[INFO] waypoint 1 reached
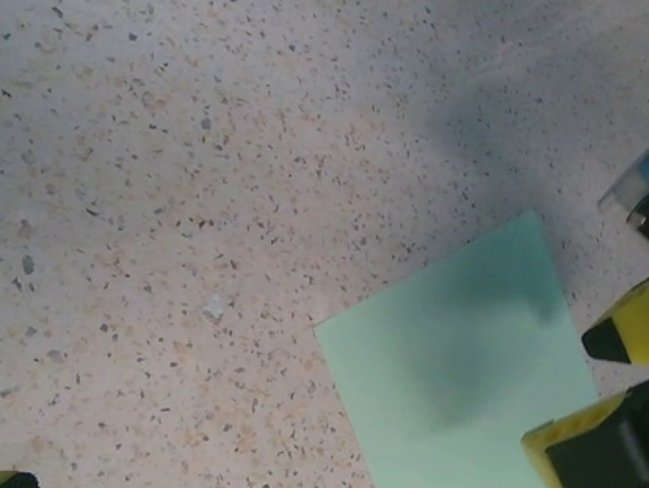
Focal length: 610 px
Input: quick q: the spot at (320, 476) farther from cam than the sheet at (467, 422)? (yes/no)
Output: No.
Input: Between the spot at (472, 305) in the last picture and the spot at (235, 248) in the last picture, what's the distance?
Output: Around 0.141 m.
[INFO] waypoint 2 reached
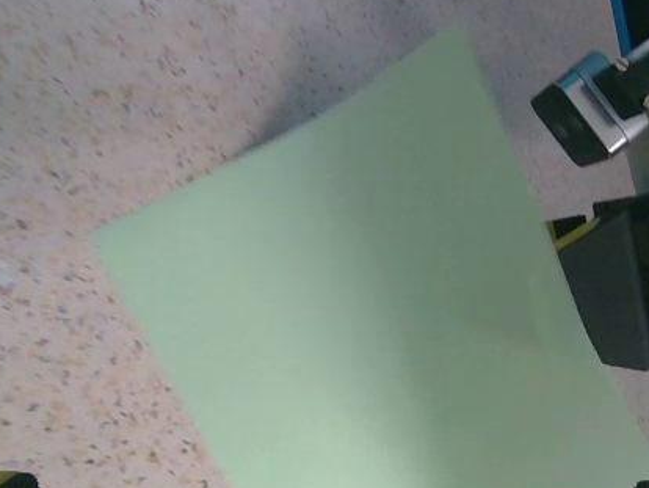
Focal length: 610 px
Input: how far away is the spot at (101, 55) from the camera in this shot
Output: Around 0.230 m.
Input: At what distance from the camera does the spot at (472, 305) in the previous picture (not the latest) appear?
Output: Around 0.313 m.
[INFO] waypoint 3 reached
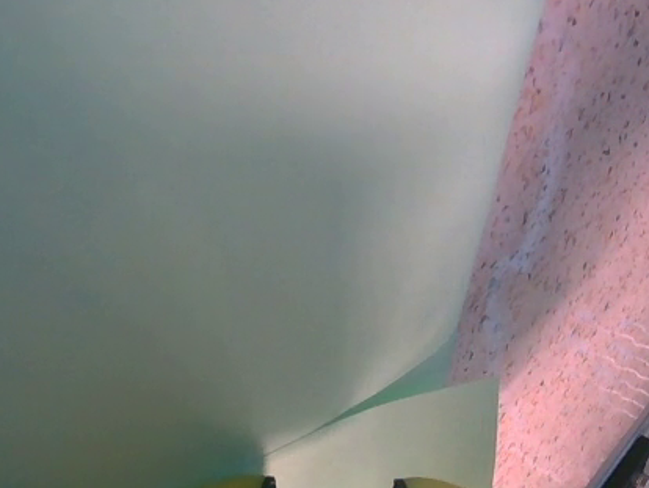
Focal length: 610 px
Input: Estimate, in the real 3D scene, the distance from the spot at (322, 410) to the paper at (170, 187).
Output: Around 0.053 m.
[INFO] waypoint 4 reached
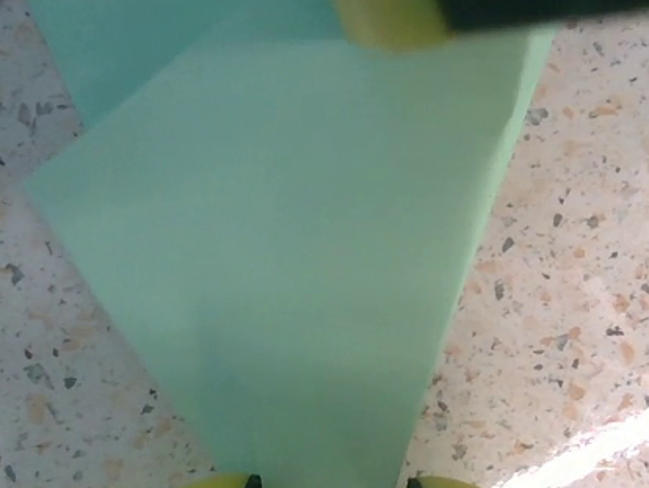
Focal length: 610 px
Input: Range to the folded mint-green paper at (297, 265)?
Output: Around 0.108 m.
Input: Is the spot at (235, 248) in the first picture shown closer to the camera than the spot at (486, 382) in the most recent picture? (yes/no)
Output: No.
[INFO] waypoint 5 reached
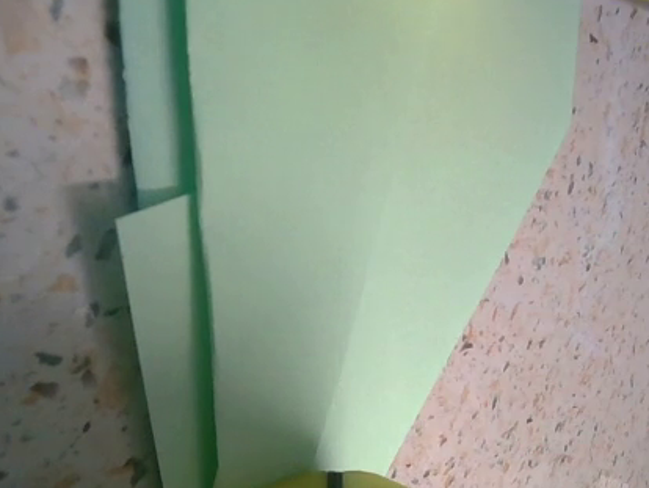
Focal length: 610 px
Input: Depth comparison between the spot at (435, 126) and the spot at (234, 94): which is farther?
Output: The spot at (435, 126).
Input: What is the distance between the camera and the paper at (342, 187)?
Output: Around 0.083 m.
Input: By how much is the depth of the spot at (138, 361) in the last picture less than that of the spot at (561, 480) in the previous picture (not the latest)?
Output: 0.041 m.
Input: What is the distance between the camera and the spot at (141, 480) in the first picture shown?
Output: Around 0.188 m.
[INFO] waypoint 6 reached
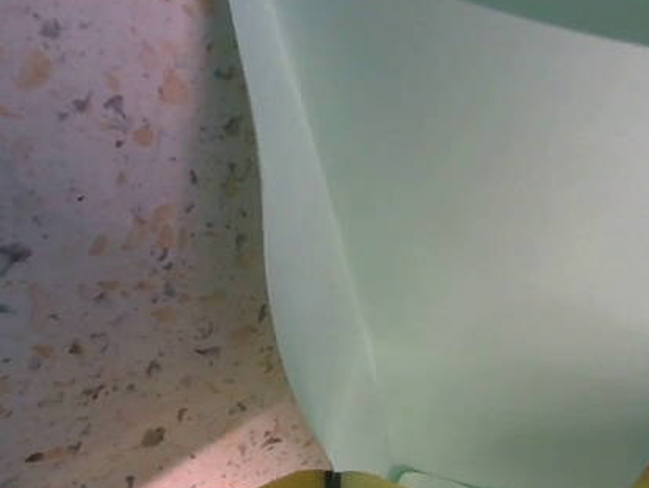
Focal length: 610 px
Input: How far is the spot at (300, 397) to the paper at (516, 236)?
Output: Around 0.046 m.
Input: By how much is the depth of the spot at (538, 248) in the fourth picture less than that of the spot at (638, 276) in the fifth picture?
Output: 0.074 m.
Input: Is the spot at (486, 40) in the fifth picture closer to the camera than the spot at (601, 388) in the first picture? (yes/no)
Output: Yes.
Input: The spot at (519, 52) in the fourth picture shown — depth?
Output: Around 0.110 m.
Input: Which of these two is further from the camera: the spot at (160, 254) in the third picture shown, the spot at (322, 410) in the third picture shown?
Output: The spot at (322, 410) in the third picture shown.
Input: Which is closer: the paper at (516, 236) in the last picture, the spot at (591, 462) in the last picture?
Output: The paper at (516, 236) in the last picture.
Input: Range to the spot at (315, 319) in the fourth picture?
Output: Around 0.107 m.
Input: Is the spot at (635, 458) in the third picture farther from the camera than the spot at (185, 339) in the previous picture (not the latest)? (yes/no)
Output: Yes.
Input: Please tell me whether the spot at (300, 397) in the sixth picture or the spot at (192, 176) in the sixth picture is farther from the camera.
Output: The spot at (300, 397) in the sixth picture.
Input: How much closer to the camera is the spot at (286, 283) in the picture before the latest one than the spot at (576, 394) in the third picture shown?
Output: 0.156 m.
